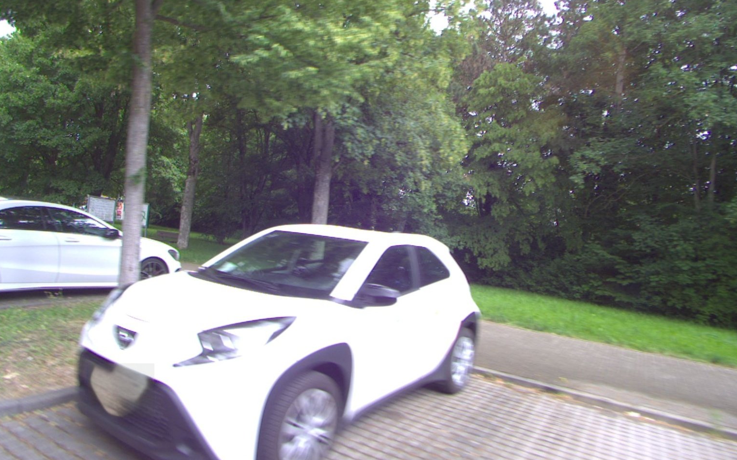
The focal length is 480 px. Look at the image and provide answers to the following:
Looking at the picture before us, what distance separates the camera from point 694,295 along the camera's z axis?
17.8 metres

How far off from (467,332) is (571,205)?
22.4 metres

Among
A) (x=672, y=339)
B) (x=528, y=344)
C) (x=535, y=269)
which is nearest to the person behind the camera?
(x=528, y=344)

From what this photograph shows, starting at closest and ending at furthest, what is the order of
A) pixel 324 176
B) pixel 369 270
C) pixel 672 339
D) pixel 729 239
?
pixel 369 270 < pixel 672 339 < pixel 324 176 < pixel 729 239

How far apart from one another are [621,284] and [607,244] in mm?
1934

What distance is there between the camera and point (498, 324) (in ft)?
28.8

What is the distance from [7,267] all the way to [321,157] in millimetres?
8749

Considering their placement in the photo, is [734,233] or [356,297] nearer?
[356,297]

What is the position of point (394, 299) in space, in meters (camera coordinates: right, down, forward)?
(0.17, 0.45, 3.18)

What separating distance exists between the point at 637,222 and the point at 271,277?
20026 millimetres

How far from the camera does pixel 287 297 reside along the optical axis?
9.90ft

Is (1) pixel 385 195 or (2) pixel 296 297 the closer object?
(2) pixel 296 297

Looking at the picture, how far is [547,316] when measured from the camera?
10314 mm

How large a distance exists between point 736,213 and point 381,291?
16.5 meters

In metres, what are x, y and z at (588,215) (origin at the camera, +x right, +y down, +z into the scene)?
(11.39, -0.70, 25.20)

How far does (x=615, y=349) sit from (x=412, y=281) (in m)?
5.23

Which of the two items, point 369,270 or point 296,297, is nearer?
point 296,297

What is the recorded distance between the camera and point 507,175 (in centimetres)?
2322

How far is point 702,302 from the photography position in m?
18.1

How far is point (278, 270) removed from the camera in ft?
14.6

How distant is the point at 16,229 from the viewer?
6.39 m

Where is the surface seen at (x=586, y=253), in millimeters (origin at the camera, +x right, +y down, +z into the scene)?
(9677, 1030, 21517)

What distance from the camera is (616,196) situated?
23545mm
